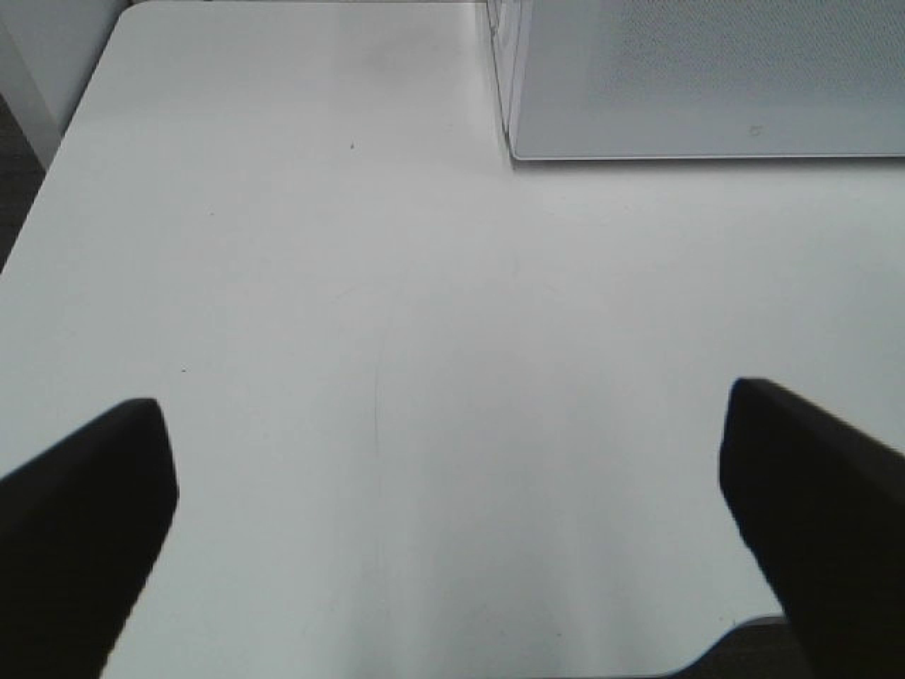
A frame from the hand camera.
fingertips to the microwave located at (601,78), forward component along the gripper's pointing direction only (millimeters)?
Roughly 404 mm.

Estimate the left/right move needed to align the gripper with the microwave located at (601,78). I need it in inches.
For the microwave located at (601,78): 4.3 in right.

